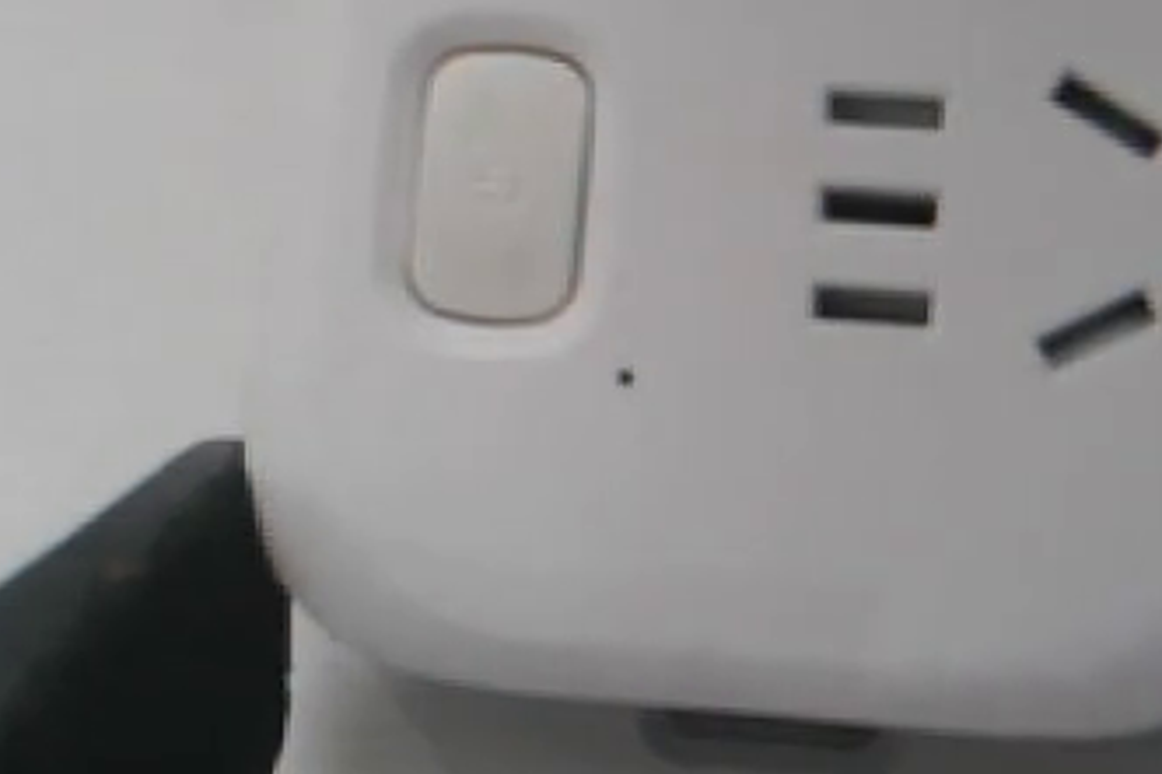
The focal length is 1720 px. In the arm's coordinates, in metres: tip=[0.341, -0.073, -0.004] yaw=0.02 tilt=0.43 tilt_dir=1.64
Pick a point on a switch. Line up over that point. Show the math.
Switch: at (509, 110)
Where the gripper would land: (794, 630)
Error right in the image ≈ -0.018 m
Error up in the image ≈ 0.035 m
Image right, in the arm's axes = (cos(yaw), sin(yaw)) = (cos(0.02), sin(0.02)) = (1.000, 0.020)
Image up, in the arm's axes = (-sin(yaw), cos(yaw)) = (-0.020, 1.000)
Move = error right · image right + error up · image up = -0.018 · (1.000, 0.020) + 0.035 · (-0.020, 1.000) = (-0.019, 0.035) m
Goal = tip + move = (0.341, -0.073) + (-0.019, 0.035) = (0.322, -0.038) m
Distance to move = √((-0.019)² + 0.035²) = 0.040 m
Lined up before moving (within 0.02 m)? 0.040 ≥ 0.02, so no
